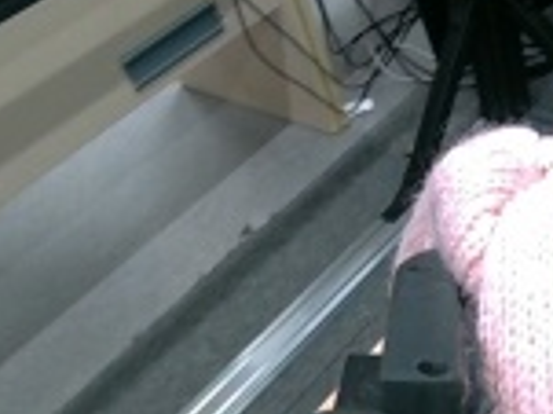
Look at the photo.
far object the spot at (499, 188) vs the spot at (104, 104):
The spot at (104, 104).
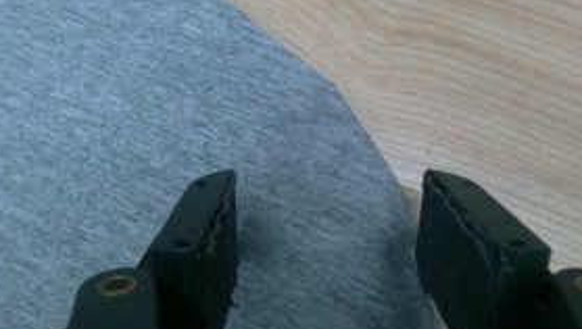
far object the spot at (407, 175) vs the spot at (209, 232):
The spot at (407, 175).
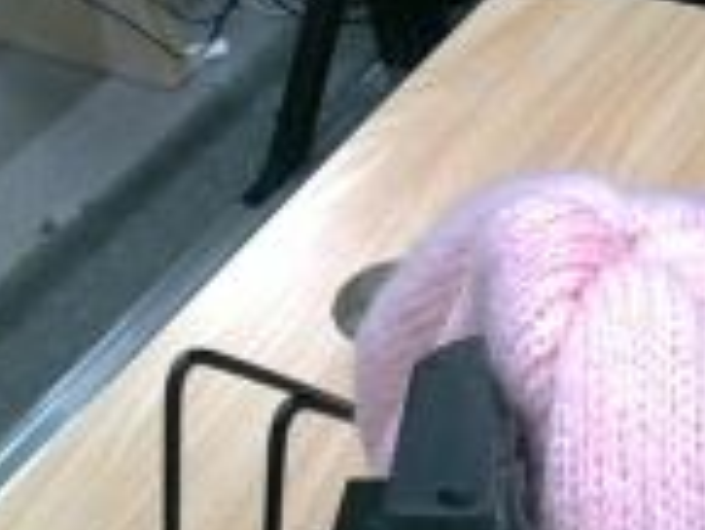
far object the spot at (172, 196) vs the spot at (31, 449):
The spot at (172, 196).
